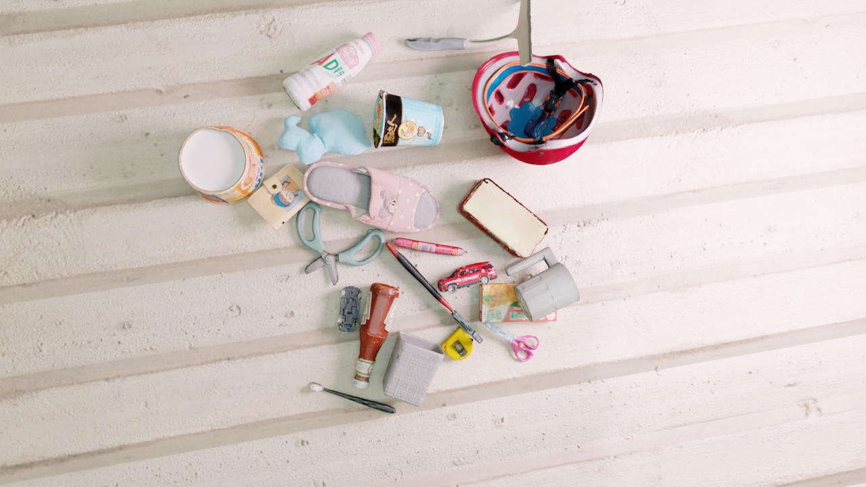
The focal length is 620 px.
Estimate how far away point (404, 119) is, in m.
1.12
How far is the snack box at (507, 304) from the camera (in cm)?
125.7
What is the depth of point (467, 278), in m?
1.21
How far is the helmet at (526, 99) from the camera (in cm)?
118.8
